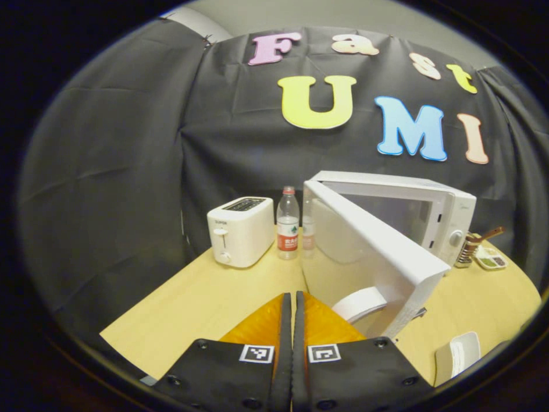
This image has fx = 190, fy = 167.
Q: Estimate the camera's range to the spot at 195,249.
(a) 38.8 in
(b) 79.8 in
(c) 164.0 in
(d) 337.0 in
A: (a)
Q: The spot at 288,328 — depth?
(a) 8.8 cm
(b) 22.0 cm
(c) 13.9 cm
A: (a)
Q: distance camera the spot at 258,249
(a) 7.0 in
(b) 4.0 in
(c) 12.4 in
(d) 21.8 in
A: (d)
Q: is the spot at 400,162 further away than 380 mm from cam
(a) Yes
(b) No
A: (a)
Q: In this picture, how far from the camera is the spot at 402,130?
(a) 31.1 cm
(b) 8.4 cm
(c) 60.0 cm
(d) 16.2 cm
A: (c)
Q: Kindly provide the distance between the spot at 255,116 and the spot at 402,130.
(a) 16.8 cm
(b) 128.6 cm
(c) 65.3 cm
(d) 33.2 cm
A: (c)
